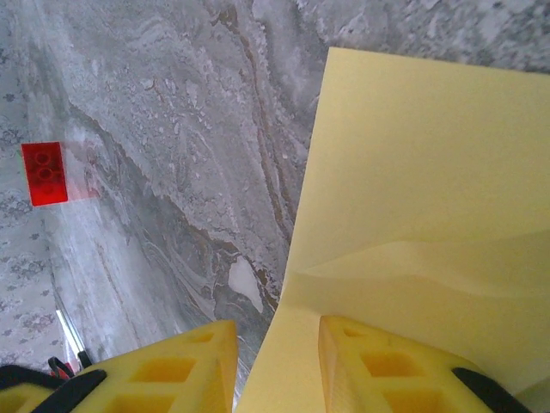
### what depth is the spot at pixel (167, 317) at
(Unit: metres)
The spot at pixel (167, 317) is at a depth of 0.196 metres.

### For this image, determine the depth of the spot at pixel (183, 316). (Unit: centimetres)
The spot at pixel (183, 316) appears at a camera distance of 17.8 centimetres.

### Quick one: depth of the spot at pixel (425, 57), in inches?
From where the picture was taken, the spot at pixel (425, 57) is about 2.5 inches away.

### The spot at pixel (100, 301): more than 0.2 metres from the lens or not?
Yes

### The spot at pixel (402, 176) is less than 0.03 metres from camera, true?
No

